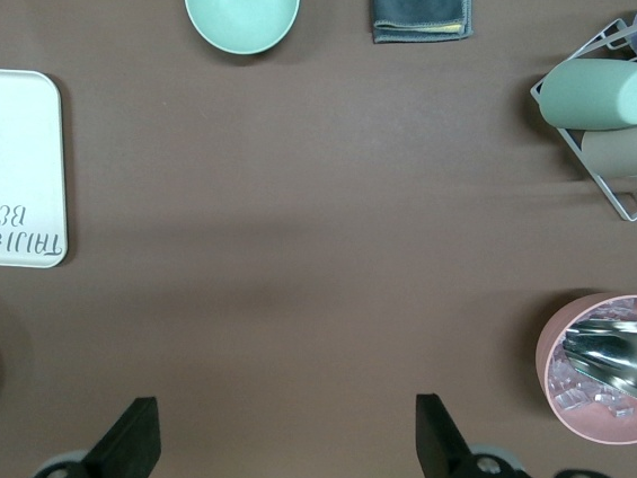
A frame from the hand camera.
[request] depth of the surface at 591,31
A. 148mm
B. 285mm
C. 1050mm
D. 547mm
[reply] D. 547mm
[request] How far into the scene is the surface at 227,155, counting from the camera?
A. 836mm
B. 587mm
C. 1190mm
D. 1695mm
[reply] B. 587mm
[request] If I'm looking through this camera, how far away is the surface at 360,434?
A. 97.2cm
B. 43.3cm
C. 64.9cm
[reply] C. 64.9cm
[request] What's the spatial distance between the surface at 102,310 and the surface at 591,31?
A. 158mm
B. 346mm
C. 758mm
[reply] C. 758mm
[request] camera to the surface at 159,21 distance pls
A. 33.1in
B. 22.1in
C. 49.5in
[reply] B. 22.1in
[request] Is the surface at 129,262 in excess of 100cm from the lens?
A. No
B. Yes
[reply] A. No
